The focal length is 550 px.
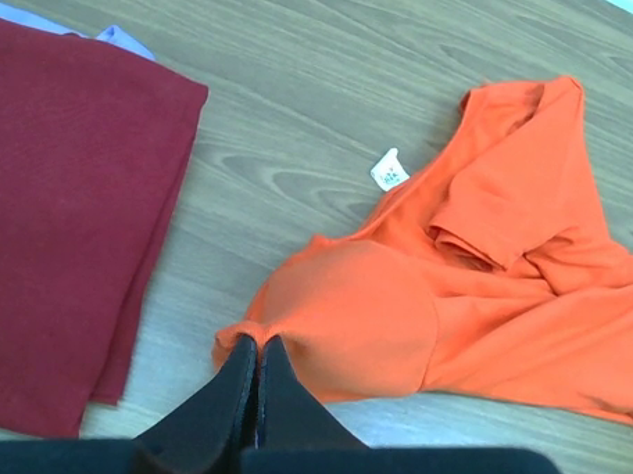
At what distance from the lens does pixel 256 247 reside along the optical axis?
355 millimetres

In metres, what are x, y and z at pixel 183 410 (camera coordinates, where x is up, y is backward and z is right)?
(-0.030, -0.089, -0.023)

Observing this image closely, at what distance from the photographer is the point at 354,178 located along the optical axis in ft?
1.299

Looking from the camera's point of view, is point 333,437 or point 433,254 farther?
point 433,254

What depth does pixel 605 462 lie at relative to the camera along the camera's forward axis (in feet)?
1.240

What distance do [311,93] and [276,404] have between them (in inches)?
13.61

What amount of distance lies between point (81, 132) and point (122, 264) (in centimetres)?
7.7

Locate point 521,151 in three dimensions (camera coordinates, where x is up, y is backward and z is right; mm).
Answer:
(62, -414, 150)

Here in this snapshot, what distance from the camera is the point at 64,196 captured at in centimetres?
28.2

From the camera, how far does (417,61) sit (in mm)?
451

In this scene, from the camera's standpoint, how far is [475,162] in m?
0.402

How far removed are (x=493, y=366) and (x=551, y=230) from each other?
4.17 inches

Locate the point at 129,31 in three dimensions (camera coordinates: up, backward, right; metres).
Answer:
(0.144, -0.383, -0.131)

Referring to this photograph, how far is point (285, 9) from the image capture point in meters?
0.430

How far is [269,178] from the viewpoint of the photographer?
0.376 m

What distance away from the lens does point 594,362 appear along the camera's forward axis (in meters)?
0.380

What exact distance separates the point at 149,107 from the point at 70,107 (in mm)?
43

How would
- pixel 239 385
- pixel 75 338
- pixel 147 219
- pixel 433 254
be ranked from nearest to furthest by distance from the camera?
pixel 239 385 < pixel 75 338 < pixel 147 219 < pixel 433 254

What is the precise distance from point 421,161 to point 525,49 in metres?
0.165

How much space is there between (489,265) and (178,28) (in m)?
0.278

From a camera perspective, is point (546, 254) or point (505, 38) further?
point (505, 38)

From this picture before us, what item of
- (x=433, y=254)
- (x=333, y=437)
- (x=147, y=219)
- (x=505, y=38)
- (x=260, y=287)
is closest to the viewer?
(x=333, y=437)

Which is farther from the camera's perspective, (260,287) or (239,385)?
(260,287)
